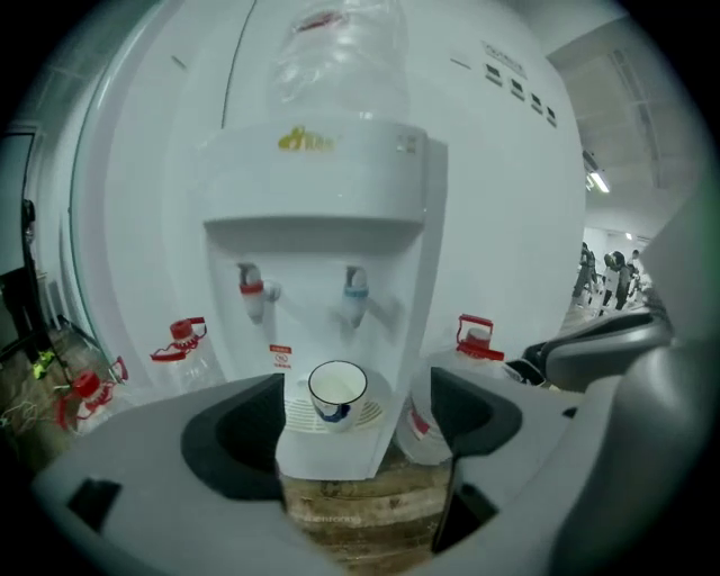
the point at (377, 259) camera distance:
7.4 in
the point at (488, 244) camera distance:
18.9 in
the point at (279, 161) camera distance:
5.1 in
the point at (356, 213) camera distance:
6.1 in
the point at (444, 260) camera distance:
18.9 in
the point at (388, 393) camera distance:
10.1 in
